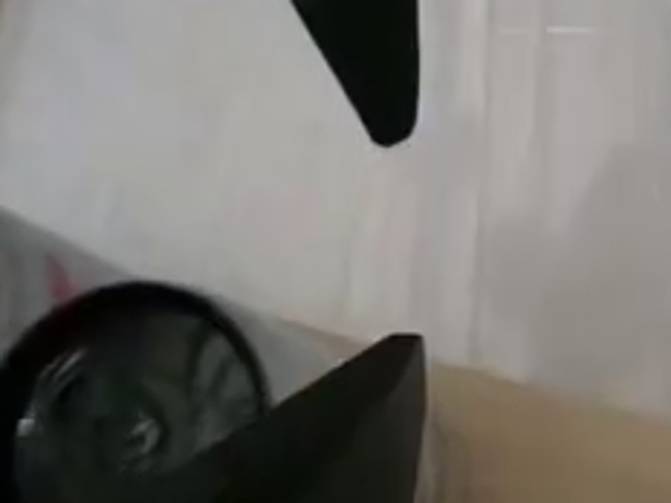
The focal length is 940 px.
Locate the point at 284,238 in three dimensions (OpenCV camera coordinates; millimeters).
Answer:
(-18, -6, 396)

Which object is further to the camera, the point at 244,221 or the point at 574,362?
the point at 244,221

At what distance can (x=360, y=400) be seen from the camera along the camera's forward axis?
0.287 feet

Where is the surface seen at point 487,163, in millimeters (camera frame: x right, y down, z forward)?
(62, -36, 376)

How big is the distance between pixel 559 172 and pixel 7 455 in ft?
0.81

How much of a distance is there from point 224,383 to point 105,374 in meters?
0.02

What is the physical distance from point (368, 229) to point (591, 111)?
0.10 metres

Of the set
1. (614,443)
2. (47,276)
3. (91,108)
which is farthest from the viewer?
(91,108)

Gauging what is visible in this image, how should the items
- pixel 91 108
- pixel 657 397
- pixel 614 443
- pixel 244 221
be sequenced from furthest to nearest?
pixel 91 108 > pixel 244 221 > pixel 657 397 > pixel 614 443

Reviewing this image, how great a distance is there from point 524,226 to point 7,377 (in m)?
0.23

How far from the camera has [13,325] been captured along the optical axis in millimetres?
185

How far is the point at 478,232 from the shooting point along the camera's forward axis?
370mm

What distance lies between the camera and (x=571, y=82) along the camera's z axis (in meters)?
0.37

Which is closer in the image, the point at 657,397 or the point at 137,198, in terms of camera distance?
the point at 657,397

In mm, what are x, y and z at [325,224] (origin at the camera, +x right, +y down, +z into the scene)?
(-2, -11, 392)

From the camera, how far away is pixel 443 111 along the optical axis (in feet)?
1.28

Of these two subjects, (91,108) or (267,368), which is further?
(91,108)

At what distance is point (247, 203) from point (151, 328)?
0.768ft

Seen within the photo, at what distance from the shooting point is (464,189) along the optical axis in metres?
0.38

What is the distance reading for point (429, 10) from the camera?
0.41m

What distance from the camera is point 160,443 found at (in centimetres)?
16.8

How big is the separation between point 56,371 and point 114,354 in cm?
1.0

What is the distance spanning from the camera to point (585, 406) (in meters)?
0.30
